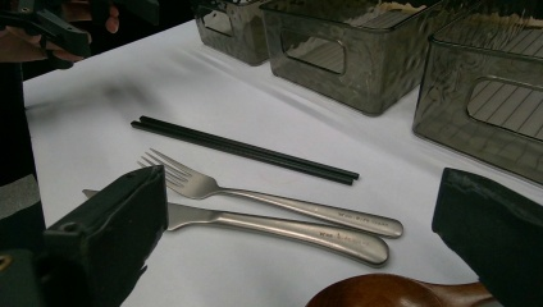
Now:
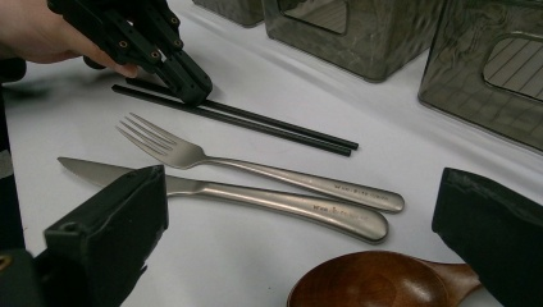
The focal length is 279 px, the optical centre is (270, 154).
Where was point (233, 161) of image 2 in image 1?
[244, 192]
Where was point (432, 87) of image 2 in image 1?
[424, 120]
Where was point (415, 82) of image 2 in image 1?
[409, 115]
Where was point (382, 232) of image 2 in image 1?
[383, 256]
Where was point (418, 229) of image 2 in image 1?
[416, 253]
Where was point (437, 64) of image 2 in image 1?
[427, 100]
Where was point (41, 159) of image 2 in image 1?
[66, 191]
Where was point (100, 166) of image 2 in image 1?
hidden
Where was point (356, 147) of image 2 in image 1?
[357, 177]
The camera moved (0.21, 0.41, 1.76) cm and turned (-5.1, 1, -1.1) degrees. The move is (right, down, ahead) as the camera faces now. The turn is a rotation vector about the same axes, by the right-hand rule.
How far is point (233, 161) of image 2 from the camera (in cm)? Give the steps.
Same point in image 1: (244, 192)
Lens distortion: small
Without the rotation = (244, 192) rotated by (5.1, -1, 1.1) degrees = (239, 166)
Parallax in x = 239 - 233 = 6 px, too small to triangulate
Depth ≈ 18.7 cm
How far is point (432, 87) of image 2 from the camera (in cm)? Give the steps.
Same point in image 1: (424, 120)
Lens distortion: small
Without the rotation = (424, 120) rotated by (5.1, -1, 1.1) degrees = (421, 98)
Parallax in x = 421 - 432 = -11 px
Pixels from centre = 421 - 270 = 151 px
Depth = (focal length × move right - pixels from centre × move ahead) / parallax = (279 × 0.21 - 151 × 1.76) / (-11) = (58.59 - 265.76) / (-11) = -207.17 / (-11) = 18.8 cm
